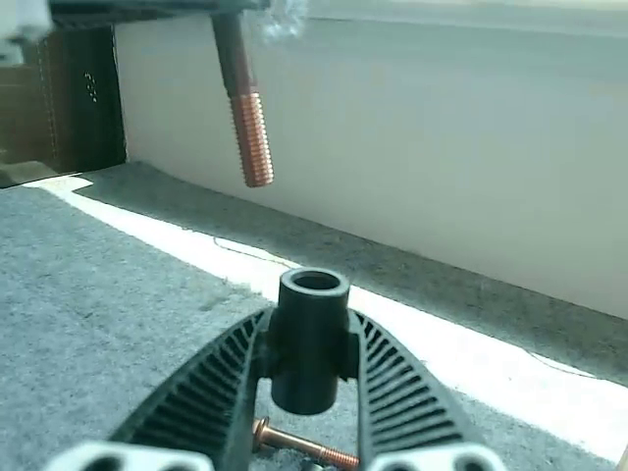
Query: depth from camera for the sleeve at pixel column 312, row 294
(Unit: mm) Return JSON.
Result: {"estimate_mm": 115}
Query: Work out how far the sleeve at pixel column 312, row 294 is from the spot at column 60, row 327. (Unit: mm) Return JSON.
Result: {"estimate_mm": 324}
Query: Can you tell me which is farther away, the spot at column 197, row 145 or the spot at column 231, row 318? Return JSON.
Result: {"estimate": "spot at column 197, row 145"}
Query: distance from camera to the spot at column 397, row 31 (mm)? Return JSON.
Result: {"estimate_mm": 466}
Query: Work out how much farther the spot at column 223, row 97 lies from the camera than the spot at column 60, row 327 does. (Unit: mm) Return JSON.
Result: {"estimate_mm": 261}
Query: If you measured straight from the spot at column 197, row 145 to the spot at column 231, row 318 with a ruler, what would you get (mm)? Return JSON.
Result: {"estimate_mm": 375}
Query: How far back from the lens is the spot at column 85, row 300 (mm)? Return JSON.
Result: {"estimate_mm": 392}
